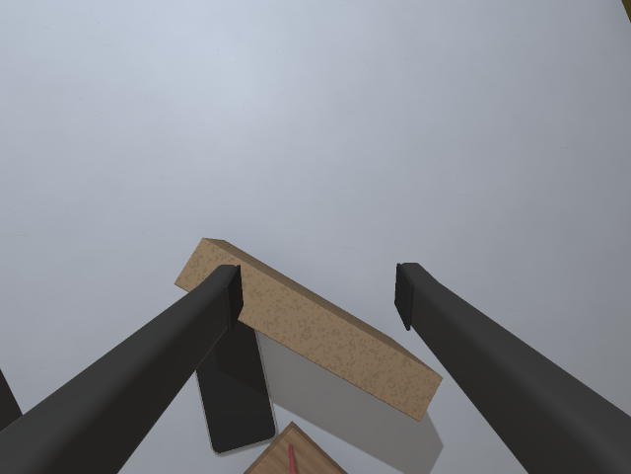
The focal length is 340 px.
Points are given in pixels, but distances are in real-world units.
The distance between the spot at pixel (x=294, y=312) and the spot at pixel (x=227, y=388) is 16.3 cm.
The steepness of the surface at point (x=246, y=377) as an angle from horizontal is 0°.
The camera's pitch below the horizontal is 82°.
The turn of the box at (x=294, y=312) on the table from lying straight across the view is 31°.
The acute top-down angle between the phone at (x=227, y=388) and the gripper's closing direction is 79°.
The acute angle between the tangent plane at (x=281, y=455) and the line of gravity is 90°.
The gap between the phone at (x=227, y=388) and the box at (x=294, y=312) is 0.8 cm.
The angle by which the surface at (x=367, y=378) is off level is 0°.
